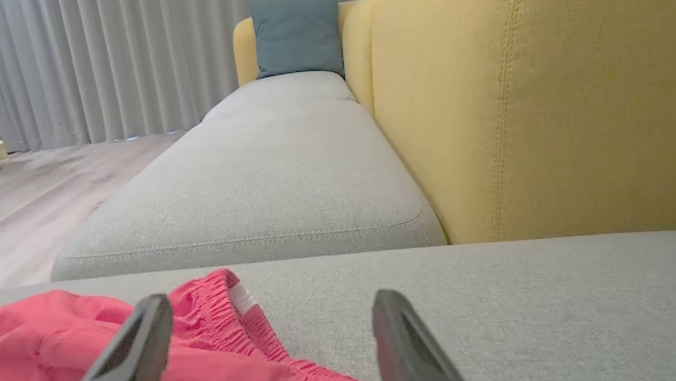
Any idea how far the point at (476,6) is from the point at (459,86) (inches)? Roughly is fine. -> 3
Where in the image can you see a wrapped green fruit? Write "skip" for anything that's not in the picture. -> skip
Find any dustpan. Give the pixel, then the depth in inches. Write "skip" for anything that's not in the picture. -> skip
At which pixel can you see a yellow backrest, and how far away, in inches? Write "skip" for anything that's not in the picture. -> (578,46), 21 in
